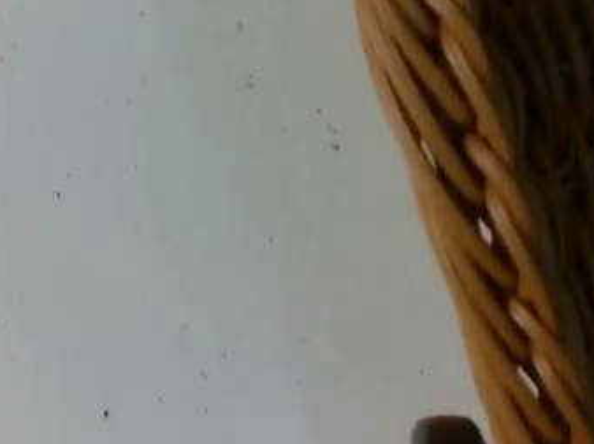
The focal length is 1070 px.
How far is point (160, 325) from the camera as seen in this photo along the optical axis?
0.225 m

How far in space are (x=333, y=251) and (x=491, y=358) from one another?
0.219 feet

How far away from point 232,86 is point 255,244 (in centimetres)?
3.3

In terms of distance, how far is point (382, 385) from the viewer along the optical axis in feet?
0.764

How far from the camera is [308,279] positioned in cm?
22.7

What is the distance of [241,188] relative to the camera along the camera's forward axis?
0.729ft

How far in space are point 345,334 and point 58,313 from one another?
0.059 m

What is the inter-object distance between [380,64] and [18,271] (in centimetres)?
9.6

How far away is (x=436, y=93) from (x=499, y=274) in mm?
29

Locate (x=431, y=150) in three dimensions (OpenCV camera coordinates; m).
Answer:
(0.020, -0.011, 0.160)

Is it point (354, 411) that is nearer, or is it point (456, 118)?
point (456, 118)

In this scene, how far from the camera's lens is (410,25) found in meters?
0.157

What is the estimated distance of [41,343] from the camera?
0.729 ft

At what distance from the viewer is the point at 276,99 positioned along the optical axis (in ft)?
0.722

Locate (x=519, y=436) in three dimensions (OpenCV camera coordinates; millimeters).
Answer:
(34, 33, 167)

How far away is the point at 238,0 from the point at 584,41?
7.0 centimetres

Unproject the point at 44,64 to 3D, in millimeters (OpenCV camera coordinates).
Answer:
(-49, -31, 214)

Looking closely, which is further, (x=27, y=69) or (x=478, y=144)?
(x=27, y=69)

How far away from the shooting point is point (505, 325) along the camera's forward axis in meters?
0.164

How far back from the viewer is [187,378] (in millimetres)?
227

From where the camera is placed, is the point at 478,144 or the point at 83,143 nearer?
the point at 478,144
